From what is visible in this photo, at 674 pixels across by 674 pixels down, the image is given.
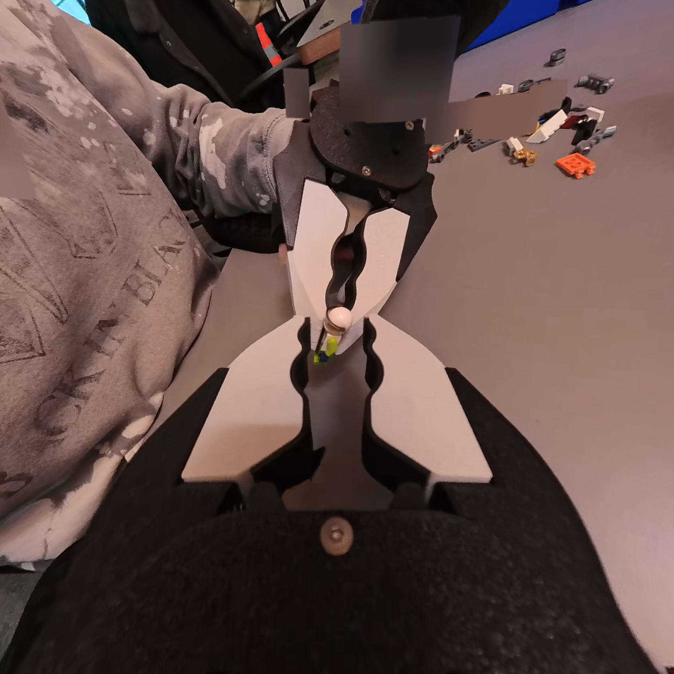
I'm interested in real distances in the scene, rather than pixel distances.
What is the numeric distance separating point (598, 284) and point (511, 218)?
0.087m

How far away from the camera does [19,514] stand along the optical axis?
0.236m

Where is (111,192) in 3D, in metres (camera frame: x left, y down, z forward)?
(0.207, -0.133, 0.259)

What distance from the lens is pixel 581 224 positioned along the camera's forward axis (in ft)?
0.680

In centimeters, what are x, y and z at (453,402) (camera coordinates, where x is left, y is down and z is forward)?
(-3.3, 1.9, 8.1)

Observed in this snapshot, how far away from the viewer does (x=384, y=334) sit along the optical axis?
0.111m

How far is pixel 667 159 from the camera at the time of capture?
0.688ft

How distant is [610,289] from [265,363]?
21.4 cm

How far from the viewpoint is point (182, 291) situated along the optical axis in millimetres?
289

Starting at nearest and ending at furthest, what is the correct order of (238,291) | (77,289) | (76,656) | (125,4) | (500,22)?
(76,656) < (77,289) < (238,291) < (500,22) < (125,4)

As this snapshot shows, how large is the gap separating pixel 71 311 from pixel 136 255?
3.13 inches

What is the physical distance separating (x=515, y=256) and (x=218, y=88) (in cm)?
94.6

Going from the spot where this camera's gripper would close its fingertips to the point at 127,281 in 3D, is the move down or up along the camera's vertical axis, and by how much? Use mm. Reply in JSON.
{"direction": "up", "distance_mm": 44}

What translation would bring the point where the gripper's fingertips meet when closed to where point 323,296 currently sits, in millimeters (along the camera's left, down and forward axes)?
(7, -14, 9)

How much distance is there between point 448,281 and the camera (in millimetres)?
223

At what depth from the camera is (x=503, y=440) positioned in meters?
0.070

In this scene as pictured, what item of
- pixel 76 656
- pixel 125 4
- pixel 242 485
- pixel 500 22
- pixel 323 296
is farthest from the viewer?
pixel 125 4

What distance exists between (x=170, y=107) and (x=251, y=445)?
40.5 cm

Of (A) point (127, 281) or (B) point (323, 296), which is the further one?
(A) point (127, 281)

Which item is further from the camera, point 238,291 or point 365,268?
point 238,291

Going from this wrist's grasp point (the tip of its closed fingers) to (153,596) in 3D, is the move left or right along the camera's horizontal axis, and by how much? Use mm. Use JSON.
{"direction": "left", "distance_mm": 28}

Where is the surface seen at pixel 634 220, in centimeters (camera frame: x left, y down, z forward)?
(-20.4, -8.0, 19.4)

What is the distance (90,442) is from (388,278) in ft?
0.850

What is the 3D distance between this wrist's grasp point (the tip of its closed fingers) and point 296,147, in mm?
98

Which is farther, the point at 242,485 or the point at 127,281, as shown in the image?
the point at 127,281

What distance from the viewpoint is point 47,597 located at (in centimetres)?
18.1

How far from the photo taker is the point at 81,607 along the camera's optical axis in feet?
0.146
